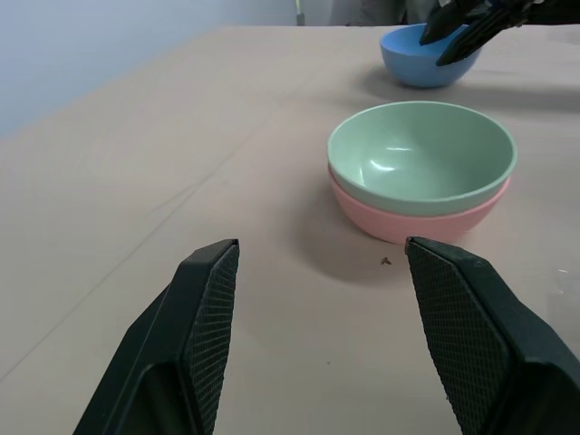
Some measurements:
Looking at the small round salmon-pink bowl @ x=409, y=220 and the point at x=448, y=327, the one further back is the small round salmon-pink bowl @ x=409, y=220.
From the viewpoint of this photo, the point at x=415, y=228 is 9.4 inches away.
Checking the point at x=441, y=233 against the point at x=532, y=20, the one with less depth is the point at x=441, y=233.
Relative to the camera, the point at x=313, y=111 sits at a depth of 17.7 inches.
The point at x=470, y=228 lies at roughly 9.6 inches from the camera.
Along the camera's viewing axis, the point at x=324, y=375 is 7.9 inches out.
